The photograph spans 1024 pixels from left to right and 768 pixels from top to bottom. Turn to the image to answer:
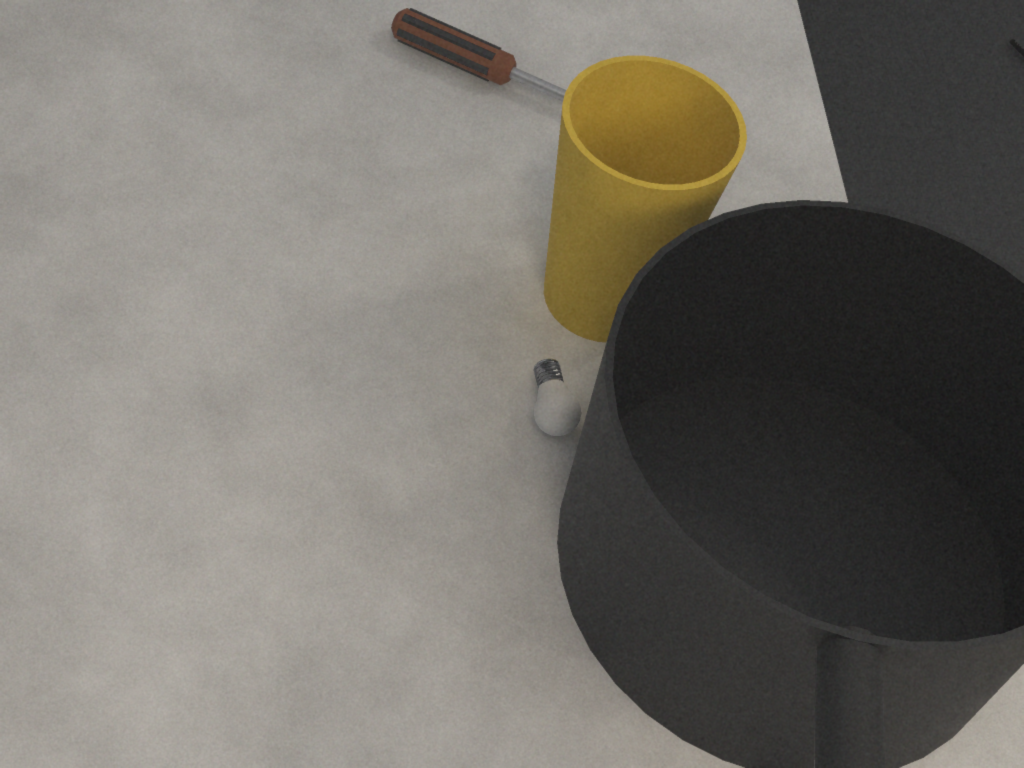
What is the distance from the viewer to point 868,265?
26.88 inches

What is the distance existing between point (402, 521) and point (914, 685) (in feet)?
0.718

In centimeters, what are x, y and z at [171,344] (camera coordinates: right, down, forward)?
(-14.7, -1.7, 71.1)

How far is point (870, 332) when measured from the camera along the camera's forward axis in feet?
2.333

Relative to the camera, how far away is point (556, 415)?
0.698 metres

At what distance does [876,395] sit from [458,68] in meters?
0.272

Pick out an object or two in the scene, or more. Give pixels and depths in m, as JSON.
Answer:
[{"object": "cup", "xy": [616, 210], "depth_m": 0.668}, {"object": "pot", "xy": [807, 484], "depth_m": 0.713}]

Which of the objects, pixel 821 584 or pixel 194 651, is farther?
pixel 821 584

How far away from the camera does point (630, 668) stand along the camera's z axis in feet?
2.066

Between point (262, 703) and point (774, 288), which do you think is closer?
point (262, 703)

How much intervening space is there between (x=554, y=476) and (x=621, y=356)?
0.070 meters

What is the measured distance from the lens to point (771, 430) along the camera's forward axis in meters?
0.728

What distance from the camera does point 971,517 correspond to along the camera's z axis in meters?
0.716

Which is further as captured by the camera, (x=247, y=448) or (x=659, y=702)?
(x=247, y=448)

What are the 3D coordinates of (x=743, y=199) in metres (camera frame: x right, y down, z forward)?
(0.115, -0.091, 0.817)

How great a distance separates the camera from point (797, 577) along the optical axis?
0.684 m

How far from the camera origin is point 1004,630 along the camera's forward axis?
682mm

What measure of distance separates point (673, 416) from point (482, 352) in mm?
89
